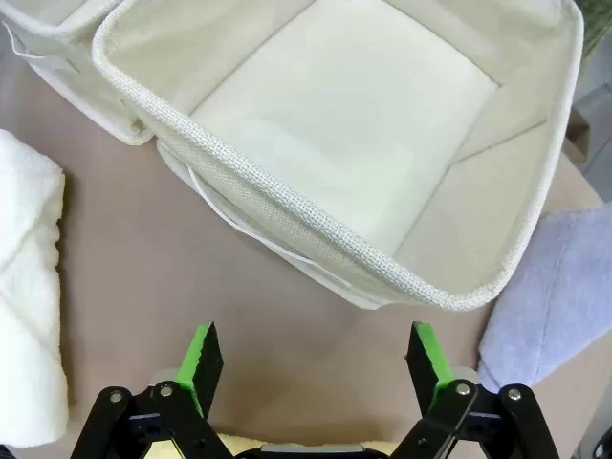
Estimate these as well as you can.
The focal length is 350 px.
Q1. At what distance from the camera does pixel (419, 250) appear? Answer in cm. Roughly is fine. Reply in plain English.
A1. The estimated depth of pixel (419, 250) from the camera is 22 cm.

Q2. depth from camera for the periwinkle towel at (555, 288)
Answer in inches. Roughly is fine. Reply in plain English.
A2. From the viewpoint of this photo, the periwinkle towel at (555, 288) is 8 in away.

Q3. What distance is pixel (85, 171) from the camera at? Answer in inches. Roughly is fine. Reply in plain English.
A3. Pixel (85, 171) sits 10 in from the camera.

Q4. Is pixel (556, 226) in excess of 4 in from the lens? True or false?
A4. True

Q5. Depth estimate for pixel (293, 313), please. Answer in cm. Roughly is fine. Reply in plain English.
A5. Measured from the camera, pixel (293, 313) is 25 cm away.

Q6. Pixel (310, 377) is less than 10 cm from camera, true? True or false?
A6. False

